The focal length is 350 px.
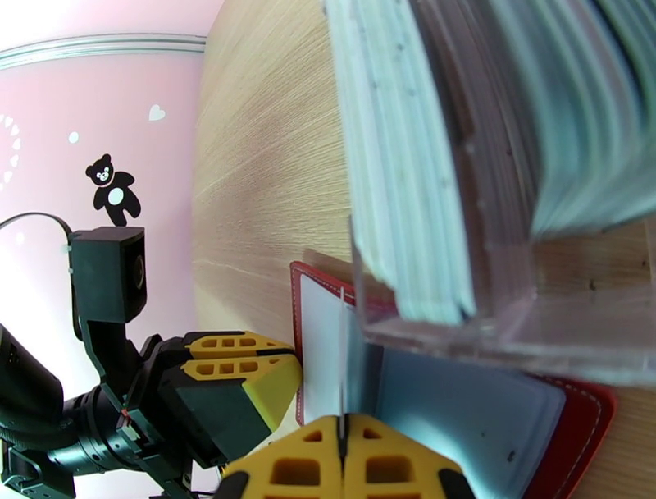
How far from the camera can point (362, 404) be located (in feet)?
0.40

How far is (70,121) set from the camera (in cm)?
45.6

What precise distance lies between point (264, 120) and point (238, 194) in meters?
0.08

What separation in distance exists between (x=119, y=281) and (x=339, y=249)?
0.10m

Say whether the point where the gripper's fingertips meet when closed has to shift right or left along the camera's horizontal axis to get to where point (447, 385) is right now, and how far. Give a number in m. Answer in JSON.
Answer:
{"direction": "right", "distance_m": 0.029}

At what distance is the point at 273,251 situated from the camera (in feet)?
0.73

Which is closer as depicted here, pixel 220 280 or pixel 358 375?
pixel 358 375

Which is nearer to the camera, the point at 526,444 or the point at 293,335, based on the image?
the point at 526,444

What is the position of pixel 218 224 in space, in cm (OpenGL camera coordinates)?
(-13.2, 3.6, -36.2)

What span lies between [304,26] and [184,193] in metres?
0.50

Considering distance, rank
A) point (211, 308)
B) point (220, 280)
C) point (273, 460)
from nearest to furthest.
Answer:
point (273, 460) < point (220, 280) < point (211, 308)

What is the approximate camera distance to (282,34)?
0.671 feet

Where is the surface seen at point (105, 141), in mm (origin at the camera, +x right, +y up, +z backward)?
(-443, 220, -506)

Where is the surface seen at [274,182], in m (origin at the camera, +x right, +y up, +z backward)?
(-0.042, 0.049, -0.218)

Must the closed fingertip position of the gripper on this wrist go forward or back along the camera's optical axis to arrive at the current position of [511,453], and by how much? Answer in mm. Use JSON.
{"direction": "back", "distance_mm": 18}

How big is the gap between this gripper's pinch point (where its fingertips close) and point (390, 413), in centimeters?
3.1

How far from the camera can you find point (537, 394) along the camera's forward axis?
67mm

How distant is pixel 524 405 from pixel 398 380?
0.05m

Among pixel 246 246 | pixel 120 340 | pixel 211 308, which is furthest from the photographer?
pixel 211 308

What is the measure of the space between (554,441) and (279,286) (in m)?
0.18

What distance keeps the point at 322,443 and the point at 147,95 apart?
27.23 inches

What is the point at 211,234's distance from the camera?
1.321 feet

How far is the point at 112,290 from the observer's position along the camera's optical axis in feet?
0.44

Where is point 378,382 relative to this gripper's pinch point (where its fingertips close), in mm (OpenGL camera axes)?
(12, 3, -31)

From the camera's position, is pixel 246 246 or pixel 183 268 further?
pixel 183 268

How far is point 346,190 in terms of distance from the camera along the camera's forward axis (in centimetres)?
14.7

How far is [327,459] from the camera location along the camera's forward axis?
66 mm
